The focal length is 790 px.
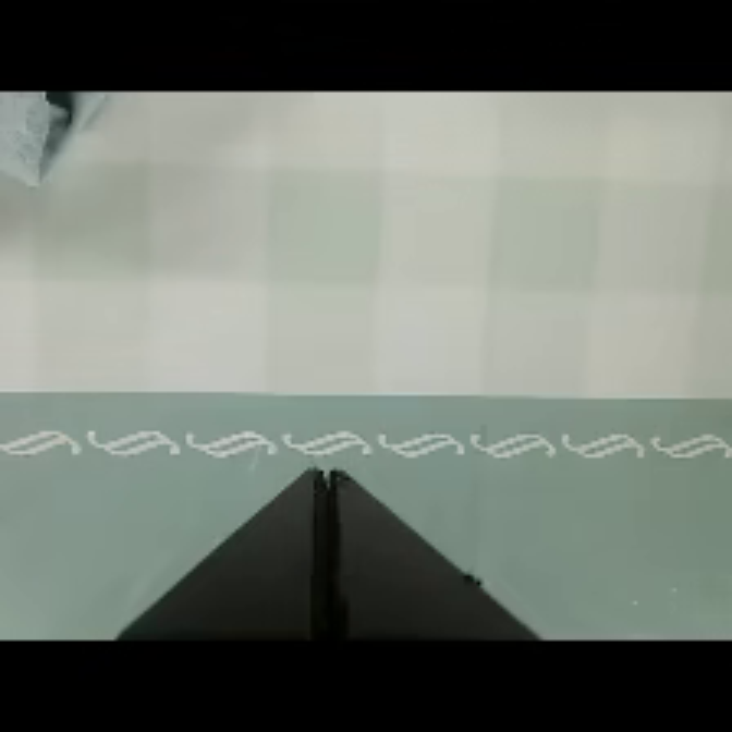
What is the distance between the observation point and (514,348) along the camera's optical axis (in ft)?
0.94

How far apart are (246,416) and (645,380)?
0.491ft

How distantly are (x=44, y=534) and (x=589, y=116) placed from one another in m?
0.25

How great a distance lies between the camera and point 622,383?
0.29 m

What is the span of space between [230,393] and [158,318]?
37 millimetres

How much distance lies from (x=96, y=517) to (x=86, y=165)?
0.13 m

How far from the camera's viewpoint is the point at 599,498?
0.996ft

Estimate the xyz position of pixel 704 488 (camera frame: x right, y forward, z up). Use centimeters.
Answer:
(14.2, 30.6, -4.3)

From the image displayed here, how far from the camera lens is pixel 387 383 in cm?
28.7

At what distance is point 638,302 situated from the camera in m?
0.29

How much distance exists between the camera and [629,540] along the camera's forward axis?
0.31 m

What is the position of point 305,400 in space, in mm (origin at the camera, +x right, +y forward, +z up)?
(-13, 287, -8)

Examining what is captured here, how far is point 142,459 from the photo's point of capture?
286 mm

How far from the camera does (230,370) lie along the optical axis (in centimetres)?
28.2

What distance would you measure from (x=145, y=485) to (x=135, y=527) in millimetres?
17

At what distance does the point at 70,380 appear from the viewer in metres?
0.28

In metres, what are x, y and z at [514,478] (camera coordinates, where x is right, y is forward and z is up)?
(0.066, 0.299, -0.038)

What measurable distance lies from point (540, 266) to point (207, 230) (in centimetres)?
11.9
